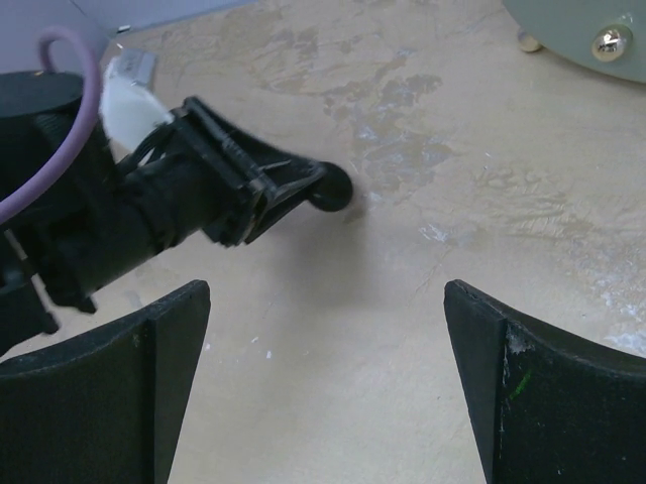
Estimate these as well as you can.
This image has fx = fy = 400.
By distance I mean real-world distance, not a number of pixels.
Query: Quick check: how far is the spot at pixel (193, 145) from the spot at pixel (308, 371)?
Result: around 20.3 cm
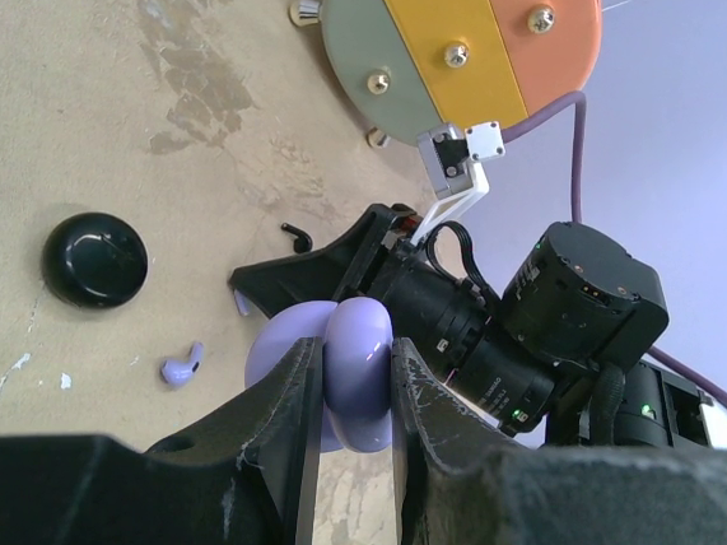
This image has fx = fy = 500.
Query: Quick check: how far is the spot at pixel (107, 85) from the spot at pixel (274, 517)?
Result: around 28.5 cm
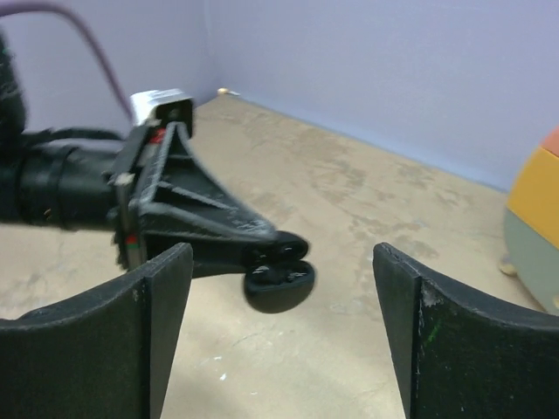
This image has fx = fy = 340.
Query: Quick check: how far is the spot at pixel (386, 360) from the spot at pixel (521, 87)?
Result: around 41.4 cm
